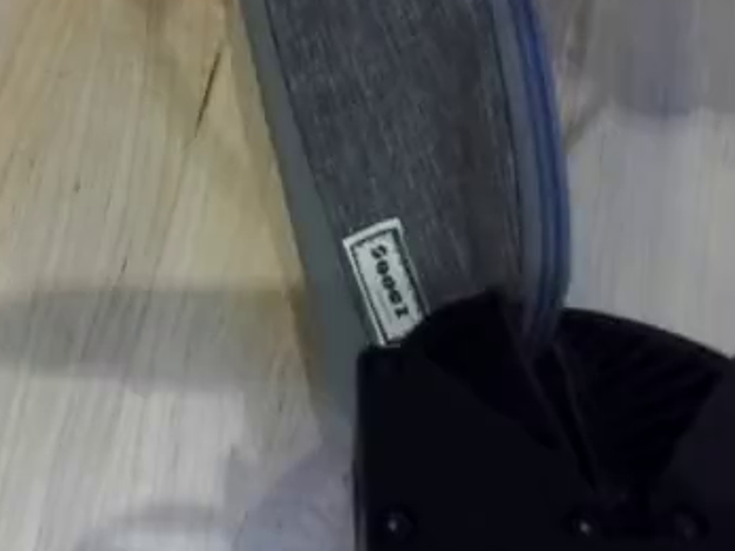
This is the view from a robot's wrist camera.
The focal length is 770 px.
Prompt: Distance from camera to the small white label at (384,282): does it exceed 31cm? True or false?
Response: False

Prompt: nearer the camera? the point at (469,204) or the point at (64,363)
Response: The point at (469,204)

Prompt: depth check: the point at (668,113) beyond the point at (392,242)? True or false?
Response: True

Prompt: The point at (617,176) is how far from the camera, in cm?
Response: 29.9cm

Prompt: please estimate depth for the point at (695,136)
Answer in cm.
Response: 30.8cm

Prompt: how far apart the point at (392,242) and the small white label at (384,282)
Answer in cm.
Response: 1.1cm

